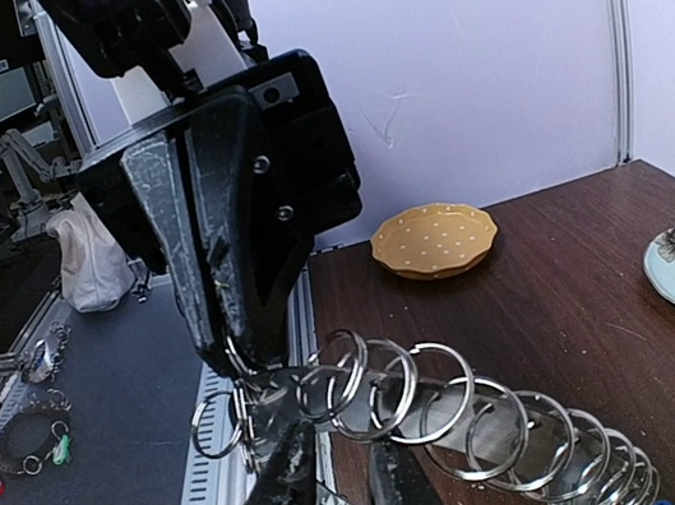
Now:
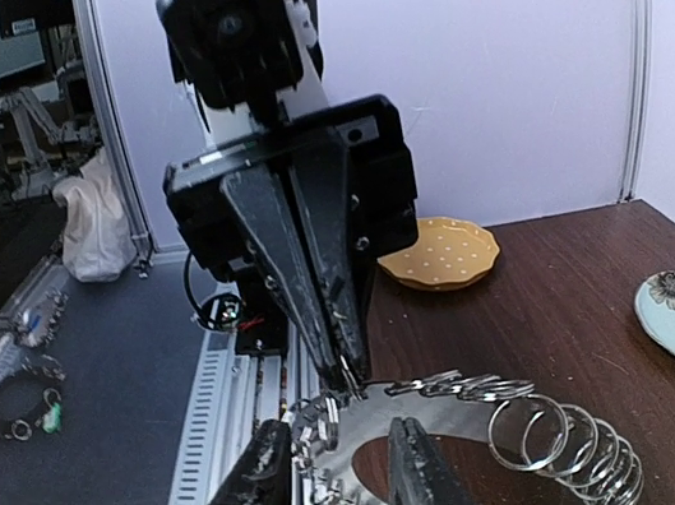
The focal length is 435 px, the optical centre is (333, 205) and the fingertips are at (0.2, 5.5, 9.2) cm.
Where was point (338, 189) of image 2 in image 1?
[232, 144]
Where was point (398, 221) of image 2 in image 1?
[333, 187]
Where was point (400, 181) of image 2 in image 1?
[330, 142]
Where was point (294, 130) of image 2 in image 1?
[202, 95]
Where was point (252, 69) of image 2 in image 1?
[131, 27]
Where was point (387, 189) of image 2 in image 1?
[316, 152]
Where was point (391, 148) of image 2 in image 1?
[314, 105]
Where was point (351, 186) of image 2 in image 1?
[257, 145]
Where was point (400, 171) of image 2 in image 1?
[327, 130]
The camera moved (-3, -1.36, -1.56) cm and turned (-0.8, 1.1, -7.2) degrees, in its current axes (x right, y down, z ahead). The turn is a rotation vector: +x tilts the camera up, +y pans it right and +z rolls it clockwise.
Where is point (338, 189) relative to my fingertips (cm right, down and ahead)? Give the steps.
Same point in image 1: (232, 144)
Lens distortion: small
Corrected for the turn = (232, 144) rotated by (0.8, -1.1, 7.2) degrees = (232, 125)
Parallax in x = 232 - 338 = -106 px
Pixels from centre = 232 - 333 = -101 px
Depth = (focal length · move right - pixels from centre · move ahead) / parallax = (435 · (-3) - (-101) · (-1.56)) / (-106) = (-1305 - 157.56) / (-106) = -1462.56 / (-106) = 13.8 cm
Right of the camera = (x - centre x) · depth / focal length = (338 - 333) · 13.8 / 435 = 0.2 cm
Down from the camera = (y - centre y) · depth / focal length = (189 - 205) · 13.8 / 435 = -0.5 cm
Offset = (right, down, depth) - fingertips = (0.2, -0.5, 13.8) - (0.2, 5.5, 9.2) = (0.0, -6.0, 4.6) cm
If I closed now, would that point be between the fingertips? no
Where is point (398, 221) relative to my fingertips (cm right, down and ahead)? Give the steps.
Same point in image 1: (333, 187)
Lens distortion: small
Corrected for the turn = (333, 187) rotated by (0.8, -1.1, 7.2) degrees = (327, 181)
Parallax in x = 327 - 398 = -71 px
Pixels from centre = 327 - 333 = -6 px
Depth = (focal length · move right - pixels from centre · move ahead) / parallax = (435 · (-3) - (-6) · (-1.56)) / (-71) = (-1305 - 9.36) / (-71) = -1314.36 / (-71) = 18.5 cm
Right of the camera = (x - centre x) · depth / focal length = (398 - 333) · 18.5 / 435 = 2.8 cm
Down from the camera = (y - centre y) · depth / focal length = (221 - 205) · 18.5 / 435 = 0.7 cm
Offset = (right, down, depth) - fingertips = (2.8, 0.7, 18.5) - (0.2, 5.5, 9.2) = (2.6, -4.8, 9.3) cm
If I closed now, would that point be between the fingertips? no
